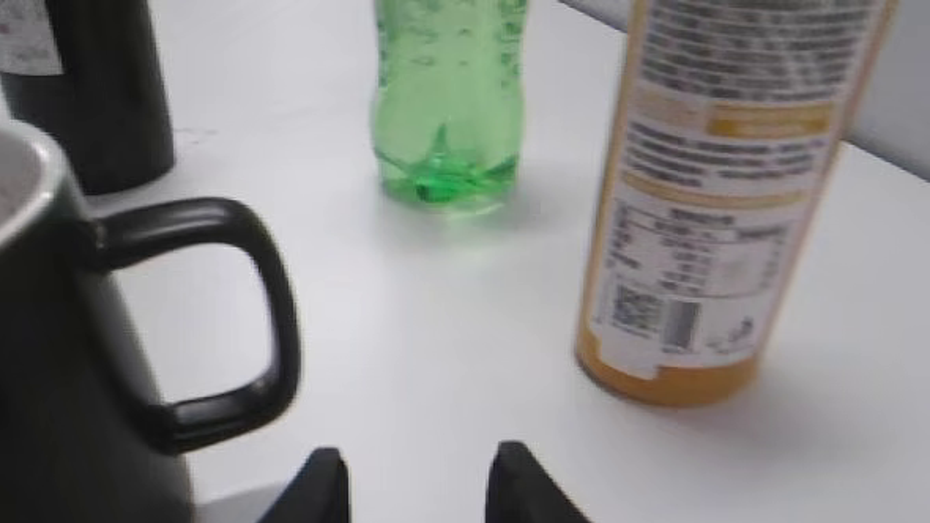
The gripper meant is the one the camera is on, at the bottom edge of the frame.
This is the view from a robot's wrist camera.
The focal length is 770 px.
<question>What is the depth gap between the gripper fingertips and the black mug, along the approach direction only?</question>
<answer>9mm</answer>
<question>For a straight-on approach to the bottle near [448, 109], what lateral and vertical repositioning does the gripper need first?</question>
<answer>13mm right and 37mm up</answer>
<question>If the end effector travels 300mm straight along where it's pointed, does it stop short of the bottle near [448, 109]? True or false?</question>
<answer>false</answer>
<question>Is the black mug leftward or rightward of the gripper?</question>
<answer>left</answer>
